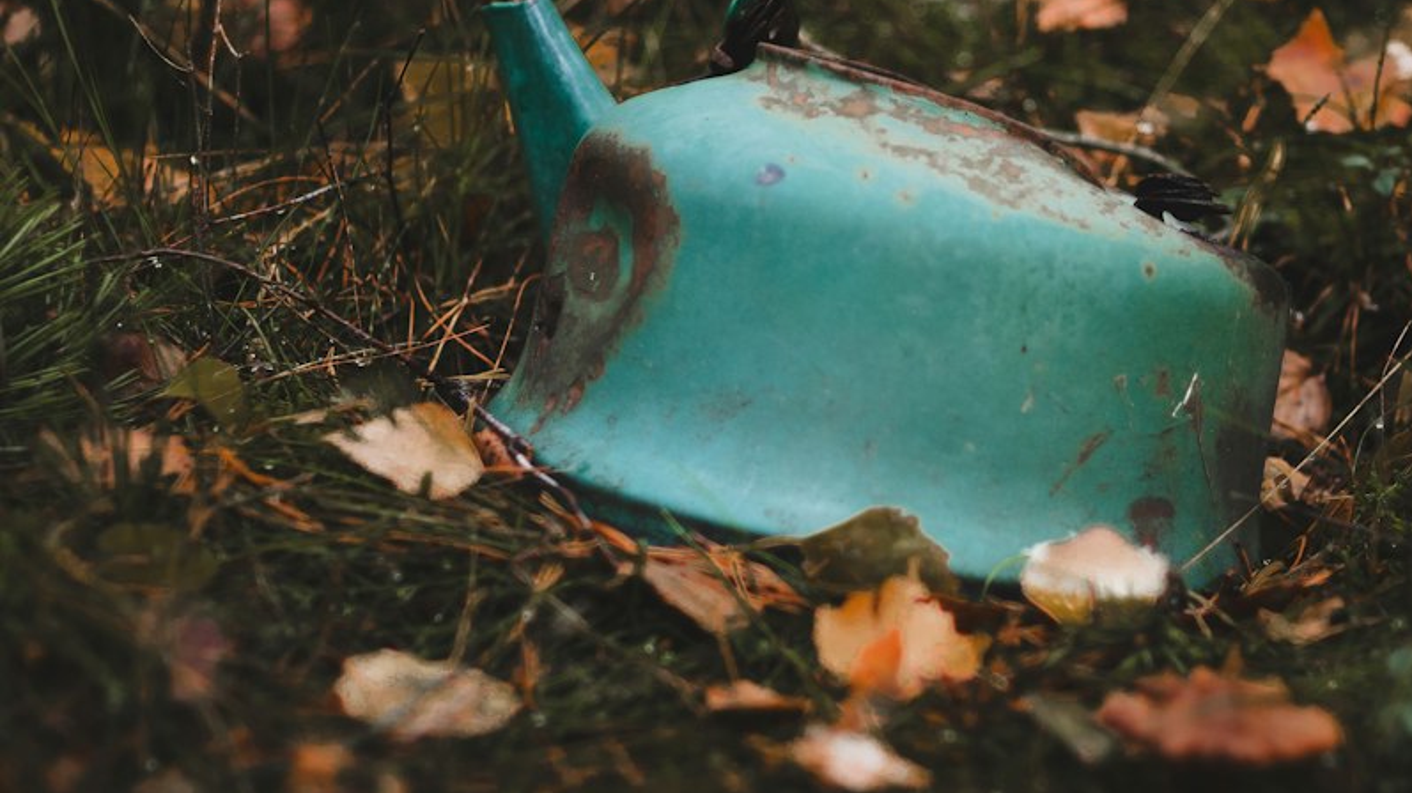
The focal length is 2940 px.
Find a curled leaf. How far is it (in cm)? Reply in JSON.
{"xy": [1219, 719], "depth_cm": 65.8}
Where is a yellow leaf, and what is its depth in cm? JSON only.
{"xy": [422, 696], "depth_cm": 67.0}
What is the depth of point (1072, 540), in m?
0.741
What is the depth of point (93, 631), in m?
0.663
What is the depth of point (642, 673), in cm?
70.7
